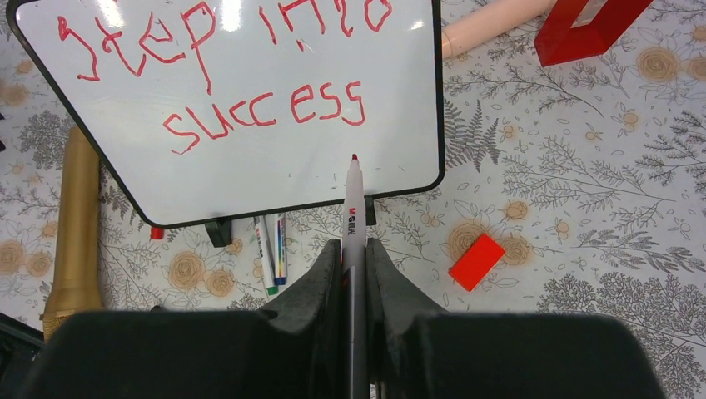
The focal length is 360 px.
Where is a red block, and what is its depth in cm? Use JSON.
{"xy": [484, 253], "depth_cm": 33.0}
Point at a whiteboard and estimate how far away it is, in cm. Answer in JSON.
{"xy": [226, 95], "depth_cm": 28.2}
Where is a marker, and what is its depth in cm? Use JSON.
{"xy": [261, 229], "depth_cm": 36.4}
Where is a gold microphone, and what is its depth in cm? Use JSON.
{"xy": [74, 297], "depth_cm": 34.5}
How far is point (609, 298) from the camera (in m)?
0.323
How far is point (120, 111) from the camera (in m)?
0.285
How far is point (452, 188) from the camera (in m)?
0.359
